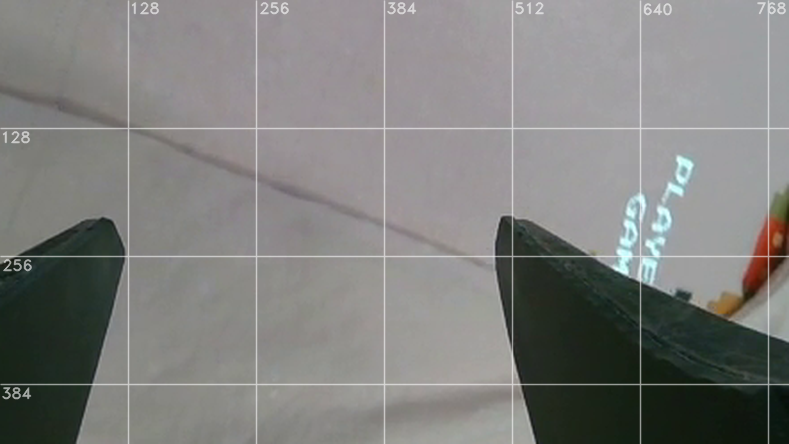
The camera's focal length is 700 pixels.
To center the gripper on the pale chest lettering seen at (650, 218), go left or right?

Right.

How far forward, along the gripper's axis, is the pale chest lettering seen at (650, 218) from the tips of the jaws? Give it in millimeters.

111 millimetres.

